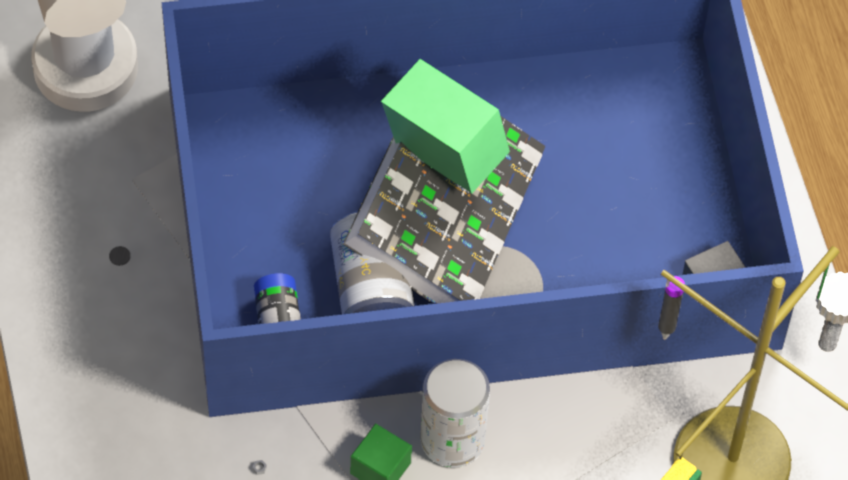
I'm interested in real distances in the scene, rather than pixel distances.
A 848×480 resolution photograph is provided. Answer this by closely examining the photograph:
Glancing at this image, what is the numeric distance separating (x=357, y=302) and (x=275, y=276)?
98 mm

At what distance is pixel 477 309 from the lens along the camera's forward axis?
3.039 m

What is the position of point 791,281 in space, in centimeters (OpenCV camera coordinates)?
(36.7, 4.1, 308.4)

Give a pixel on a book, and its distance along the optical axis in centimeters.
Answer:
(442, 219), 319.2 centimeters

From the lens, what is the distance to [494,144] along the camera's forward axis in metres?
3.151

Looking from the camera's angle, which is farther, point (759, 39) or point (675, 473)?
point (759, 39)

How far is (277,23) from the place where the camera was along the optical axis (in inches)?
128.05

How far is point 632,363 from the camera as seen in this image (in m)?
3.194

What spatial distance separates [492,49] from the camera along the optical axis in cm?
335.8

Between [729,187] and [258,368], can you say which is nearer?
[258,368]

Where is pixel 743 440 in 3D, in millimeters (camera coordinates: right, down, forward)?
(321, 201, 3098)

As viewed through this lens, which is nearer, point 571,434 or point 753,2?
point 571,434

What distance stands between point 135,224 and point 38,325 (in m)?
0.155

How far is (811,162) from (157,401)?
4.856 ft

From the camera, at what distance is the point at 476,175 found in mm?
3156

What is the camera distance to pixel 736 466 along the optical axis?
10.282 feet

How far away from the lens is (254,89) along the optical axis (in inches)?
132.02

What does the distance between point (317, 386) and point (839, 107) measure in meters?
1.498

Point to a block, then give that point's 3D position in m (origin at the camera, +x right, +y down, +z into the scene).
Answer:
(446, 126), at (0.023, -0.115, 3.115)
